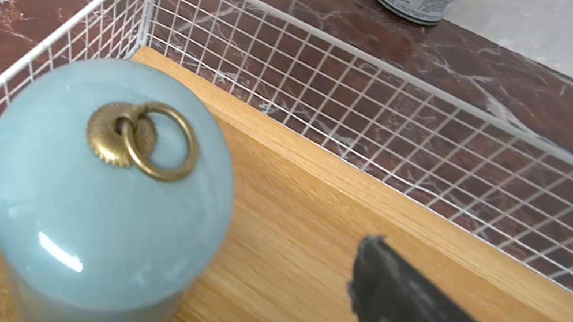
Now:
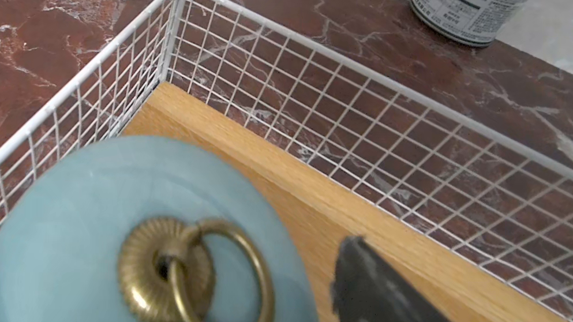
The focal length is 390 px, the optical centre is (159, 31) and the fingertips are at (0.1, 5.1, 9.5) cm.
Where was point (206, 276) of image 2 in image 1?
[149, 135]
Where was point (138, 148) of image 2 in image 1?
[106, 66]
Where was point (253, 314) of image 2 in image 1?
[182, 158]
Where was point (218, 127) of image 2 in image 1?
[189, 83]
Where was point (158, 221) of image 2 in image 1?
[117, 104]
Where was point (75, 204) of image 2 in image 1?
[58, 97]
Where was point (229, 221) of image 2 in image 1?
[166, 104]
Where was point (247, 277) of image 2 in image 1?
[179, 137]
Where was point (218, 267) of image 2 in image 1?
[159, 131]
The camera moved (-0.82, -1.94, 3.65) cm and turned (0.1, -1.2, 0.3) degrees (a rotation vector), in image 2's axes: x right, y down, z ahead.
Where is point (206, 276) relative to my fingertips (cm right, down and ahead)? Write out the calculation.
Match in image 1: (149, 135)
Lens distortion: small
With the camera's turn undone = (149, 135) rotated by (-0.1, 1.2, -0.3) degrees = (158, 136)
Shift in y = 136 - 276 = -140 px
Pixels from centre = 136 - 31 = 105 px
Depth = (focal length * move down - pixels from centre * move ahead) / shift = (390 * (-1.94) - 105 * 3.65) / (-140) = (-756.6 - 383.25) / (-140) = -1139.85 / (-140) = 8.1 cm
Right of the camera ~ 1.0 cm
Down from the camera ~ 4.8 cm
Offset = (right, down, depth) - fingertips = (1.0, 4.8, 8.1) - (0.1, 5.1, 9.5) = (0.9, -0.3, -1.4) cm
Would closing now pinch that exact spot? yes
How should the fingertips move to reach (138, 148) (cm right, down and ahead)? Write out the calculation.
Match in image 1: (106, 66)
Lens distortion: small
With the camera's turn undone = (106, 66) rotated by (-0.1, 1.2, -0.3) degrees = (114, 67)
Shift in y = 67 - 148 = -81 px
Pixels from centre = 67 - 31 = 36 px
Depth = (focal length * move down - pixels from centre * move ahead) / shift = (390 * (-1.94) - 36 * 3.65) / (-81) = (-756.6 - 131.4) / (-81) = -888 / (-81) = 11.0 cm
Right of the camera ~ -0.6 cm
Down from the camera ~ 3.1 cm
Offset = (right, down, depth) - fingertips = (-0.6, 3.1, 11.0) - (0.1, 5.1, 9.5) = (-0.7, -2.0, 1.5) cm
Would closing now pinch that exact spot? no
